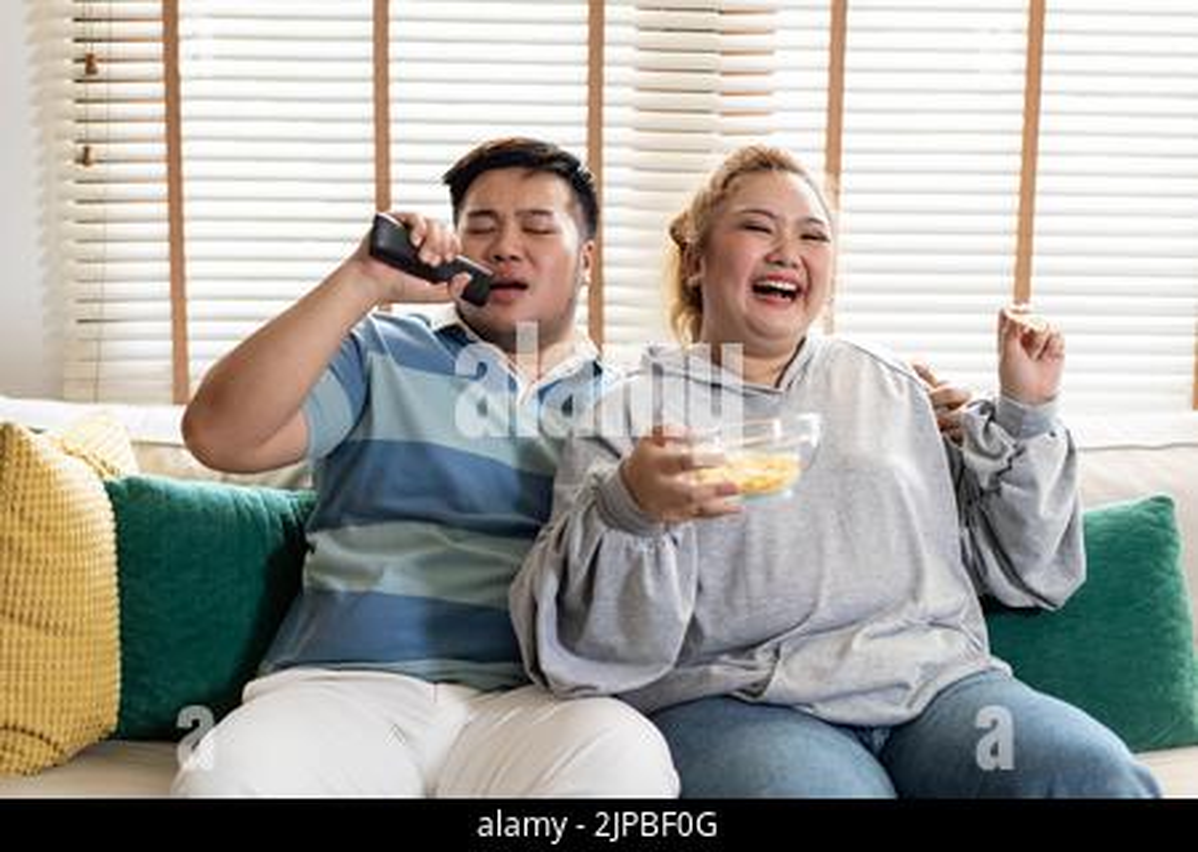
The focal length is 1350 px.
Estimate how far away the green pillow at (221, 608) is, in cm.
169.1
